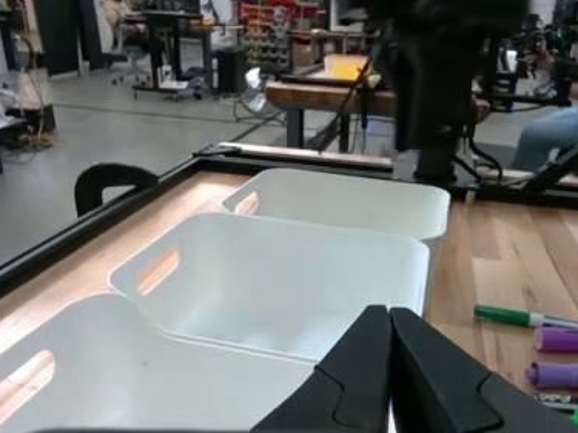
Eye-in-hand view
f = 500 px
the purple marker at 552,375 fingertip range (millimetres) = 286
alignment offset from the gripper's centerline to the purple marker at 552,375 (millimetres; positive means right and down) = [132, 151]
